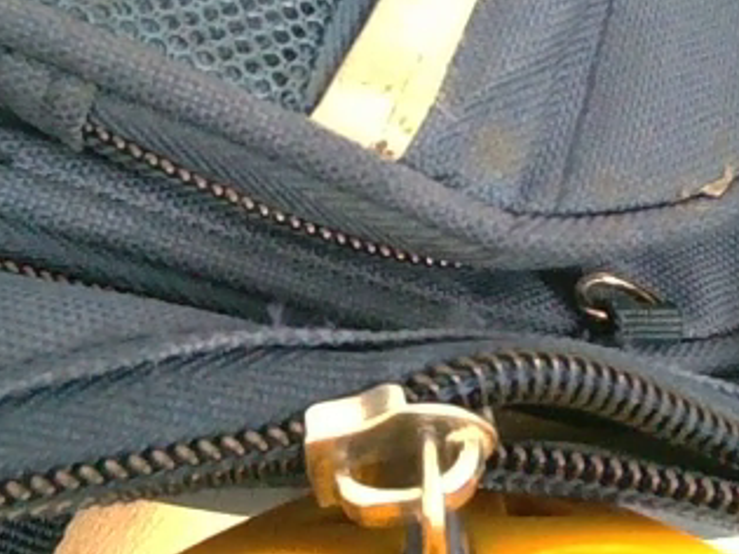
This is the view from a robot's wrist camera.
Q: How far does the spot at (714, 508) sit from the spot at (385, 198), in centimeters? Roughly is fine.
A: Approximately 4cm
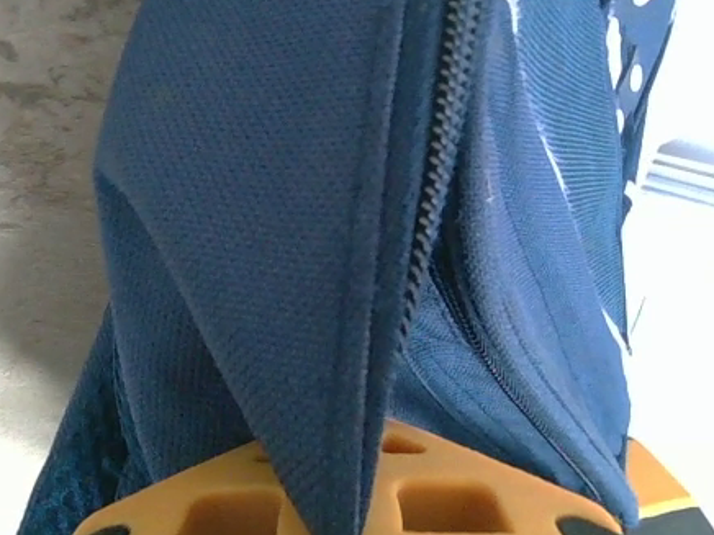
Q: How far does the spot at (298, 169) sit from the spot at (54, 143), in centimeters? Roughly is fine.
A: Approximately 11cm
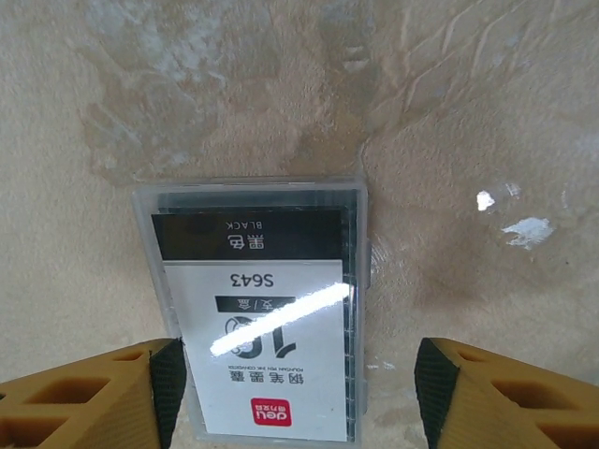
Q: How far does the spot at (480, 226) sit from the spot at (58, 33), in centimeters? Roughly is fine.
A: Approximately 11cm
